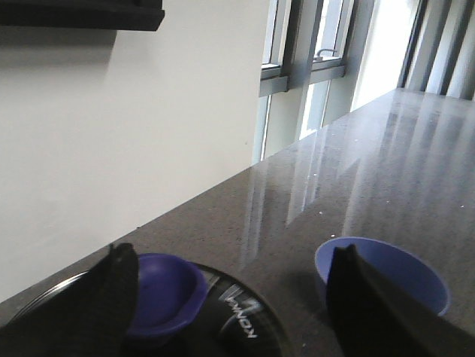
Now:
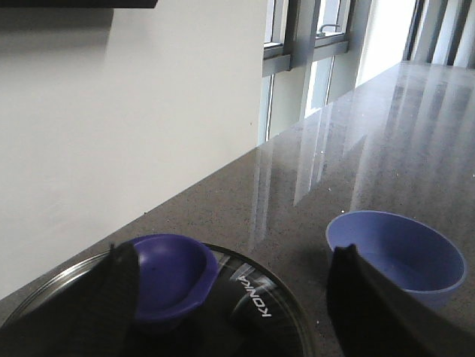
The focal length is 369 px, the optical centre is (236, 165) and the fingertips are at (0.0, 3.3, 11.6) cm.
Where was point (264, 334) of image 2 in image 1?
[250, 355]
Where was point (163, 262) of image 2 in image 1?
[154, 282]
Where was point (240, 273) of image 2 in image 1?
[229, 294]
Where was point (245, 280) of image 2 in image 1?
[233, 301]
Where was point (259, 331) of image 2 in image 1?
[246, 352]
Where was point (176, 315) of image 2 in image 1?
[166, 332]
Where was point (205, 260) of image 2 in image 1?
[195, 280]
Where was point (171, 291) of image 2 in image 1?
[162, 310]
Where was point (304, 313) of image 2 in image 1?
[289, 336]
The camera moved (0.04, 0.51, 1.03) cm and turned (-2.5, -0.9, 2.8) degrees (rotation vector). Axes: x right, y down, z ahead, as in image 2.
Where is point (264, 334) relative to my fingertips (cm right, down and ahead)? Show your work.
Same point in image 1: (250, 355)
Lens distortion: small
With the camera's turn undone = (250, 355) rotated by (2.5, 0.9, -2.8) degrees = (264, 334)
Disparity in x = 264 - 264 = 0 px, too small to triangulate
Depth ≈ 20.3 cm
Right of the camera = (x - centre x) * depth / focal length = (264 - 236) * 20.3 / 369 = 1.5 cm
Down from the camera = (y - centre y) * depth / focal length = (334 - 165) * 20.3 / 369 = 9.3 cm
From the fingertips = (right, down, depth) - fingertips = (1.5, 9.3, 20.3) - (0.0, 3.3, 11.6) = (1.5, 6.0, 8.7) cm
Would the fingertips close on that exact spot? no
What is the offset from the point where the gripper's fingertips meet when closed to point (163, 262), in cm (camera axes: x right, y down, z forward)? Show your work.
Same point in image 1: (154, 282)
Lens distortion: small
With the camera's turn undone = (154, 282) rotated by (2.5, 0.9, -2.8) degrees = (166, 268)
Disparity in y = 268 - 262 = 6 px, too small to triangulate
Depth ≈ 19.8 cm
Right of the camera = (x - centre x) * depth / focal length = (163 - 236) * 19.8 / 369 = -3.9 cm
Down from the camera = (y - centre y) * depth / focal length = (262 - 165) * 19.8 / 369 = 5.2 cm
From the fingertips = (right, down, depth) - fingertips = (-3.9, 5.2, 19.8) - (0.0, 3.3, 11.6) = (-3.9, 1.9, 8.2) cm
Would the fingertips close on that exact spot? no
